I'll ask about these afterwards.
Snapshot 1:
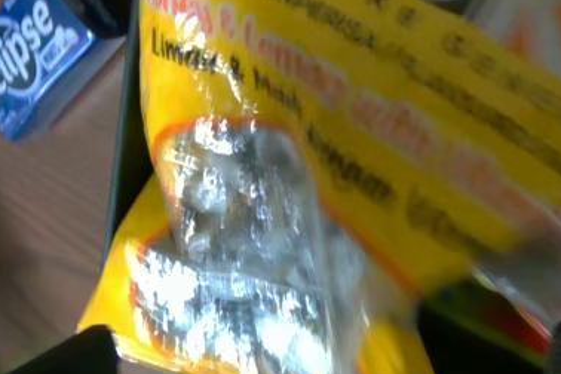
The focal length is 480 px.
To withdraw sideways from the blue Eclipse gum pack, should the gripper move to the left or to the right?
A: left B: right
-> B
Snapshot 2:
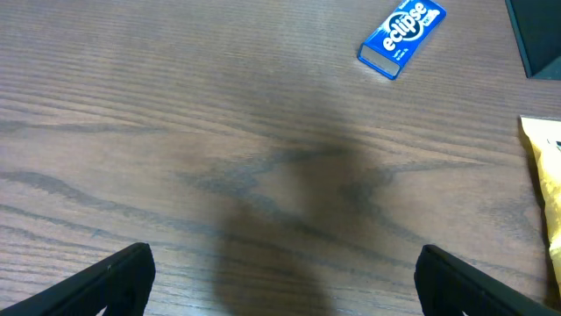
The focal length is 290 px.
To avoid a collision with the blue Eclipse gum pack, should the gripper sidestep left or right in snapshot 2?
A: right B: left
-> B
